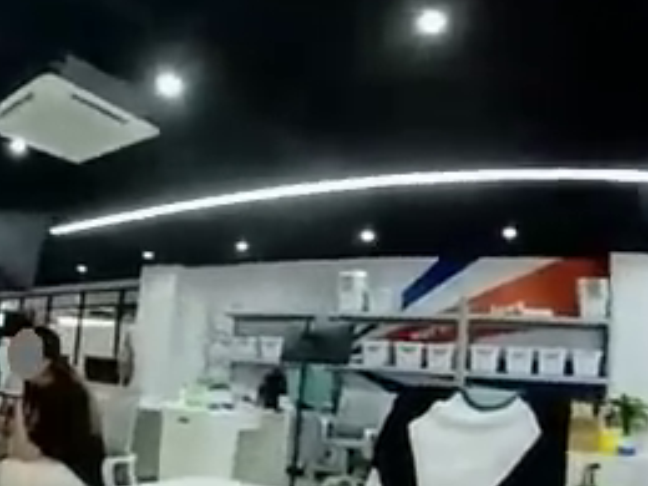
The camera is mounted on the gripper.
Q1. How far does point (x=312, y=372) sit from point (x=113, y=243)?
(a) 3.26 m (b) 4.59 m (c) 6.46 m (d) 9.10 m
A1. a

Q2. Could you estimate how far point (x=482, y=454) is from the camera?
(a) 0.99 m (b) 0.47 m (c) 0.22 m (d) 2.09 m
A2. a

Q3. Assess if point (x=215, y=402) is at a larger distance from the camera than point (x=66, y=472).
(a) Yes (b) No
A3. a

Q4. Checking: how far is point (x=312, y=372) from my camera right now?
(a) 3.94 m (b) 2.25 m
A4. a

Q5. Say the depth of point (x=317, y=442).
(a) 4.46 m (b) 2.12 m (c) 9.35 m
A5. a

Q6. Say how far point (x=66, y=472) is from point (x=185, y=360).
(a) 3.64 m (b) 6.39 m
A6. a

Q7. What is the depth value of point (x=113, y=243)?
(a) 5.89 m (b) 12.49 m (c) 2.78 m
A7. a

